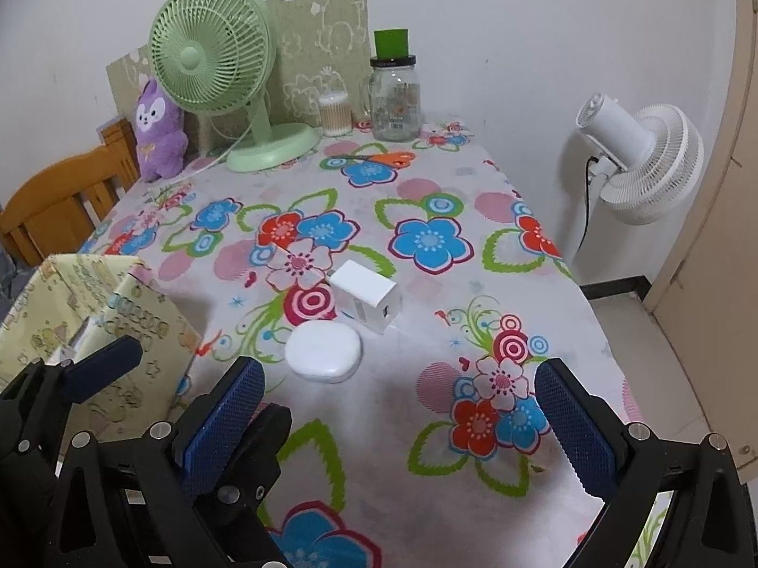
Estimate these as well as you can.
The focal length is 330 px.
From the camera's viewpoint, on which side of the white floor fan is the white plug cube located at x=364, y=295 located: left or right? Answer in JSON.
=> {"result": "left"}
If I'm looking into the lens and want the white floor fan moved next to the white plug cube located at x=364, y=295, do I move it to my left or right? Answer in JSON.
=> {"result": "right"}
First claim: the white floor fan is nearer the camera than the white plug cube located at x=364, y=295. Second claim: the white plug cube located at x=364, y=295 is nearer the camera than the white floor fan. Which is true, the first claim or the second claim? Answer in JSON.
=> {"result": "the second claim"}
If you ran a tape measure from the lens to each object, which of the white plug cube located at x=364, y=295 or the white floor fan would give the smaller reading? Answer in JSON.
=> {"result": "the white plug cube"}
